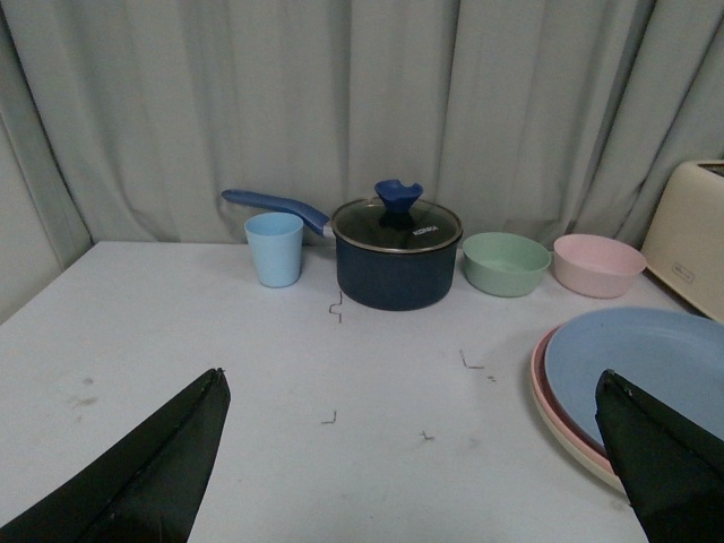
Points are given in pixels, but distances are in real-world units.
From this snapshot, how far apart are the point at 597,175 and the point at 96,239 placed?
76.6 centimetres

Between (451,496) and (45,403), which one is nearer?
(451,496)

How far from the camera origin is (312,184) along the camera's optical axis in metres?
0.64

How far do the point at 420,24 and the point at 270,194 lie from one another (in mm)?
291

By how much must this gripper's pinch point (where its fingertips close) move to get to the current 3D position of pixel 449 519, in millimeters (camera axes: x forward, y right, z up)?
(236, 57, -160)

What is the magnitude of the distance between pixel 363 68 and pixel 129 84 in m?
0.30

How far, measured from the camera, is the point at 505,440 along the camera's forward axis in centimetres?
40.0

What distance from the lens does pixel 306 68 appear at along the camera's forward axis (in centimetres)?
55.3

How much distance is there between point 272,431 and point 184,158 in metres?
0.40

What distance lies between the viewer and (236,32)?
526 millimetres

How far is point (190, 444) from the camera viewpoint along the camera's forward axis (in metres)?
0.08

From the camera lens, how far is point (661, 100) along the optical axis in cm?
57.2

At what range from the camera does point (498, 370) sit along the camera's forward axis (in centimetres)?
48.0

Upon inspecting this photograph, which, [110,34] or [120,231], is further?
[120,231]

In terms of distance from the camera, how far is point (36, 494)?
13.95 inches

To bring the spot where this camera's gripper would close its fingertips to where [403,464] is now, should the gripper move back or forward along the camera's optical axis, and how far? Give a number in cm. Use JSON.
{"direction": "forward", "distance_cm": 27.7}

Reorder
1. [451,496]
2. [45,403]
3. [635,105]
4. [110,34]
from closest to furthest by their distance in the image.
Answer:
1. [451,496]
2. [45,403]
3. [110,34]
4. [635,105]

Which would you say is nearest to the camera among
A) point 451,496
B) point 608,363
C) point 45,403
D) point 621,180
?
point 451,496

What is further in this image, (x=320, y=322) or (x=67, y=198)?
(x=67, y=198)

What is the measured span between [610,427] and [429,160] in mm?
560

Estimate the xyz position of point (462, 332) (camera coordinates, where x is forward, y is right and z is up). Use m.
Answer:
(0.540, 0.120, -0.064)

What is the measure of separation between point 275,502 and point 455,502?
140mm

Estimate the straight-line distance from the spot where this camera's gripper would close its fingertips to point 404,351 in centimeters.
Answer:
41.4

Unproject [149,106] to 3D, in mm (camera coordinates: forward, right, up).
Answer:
(571, -270, 218)

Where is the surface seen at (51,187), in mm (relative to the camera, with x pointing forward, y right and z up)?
(620, -430, 126)

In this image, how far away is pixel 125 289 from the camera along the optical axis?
2.009 ft

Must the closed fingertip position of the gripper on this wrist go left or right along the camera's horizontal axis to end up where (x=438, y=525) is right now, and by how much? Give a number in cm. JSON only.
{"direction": "right", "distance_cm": 4.8}
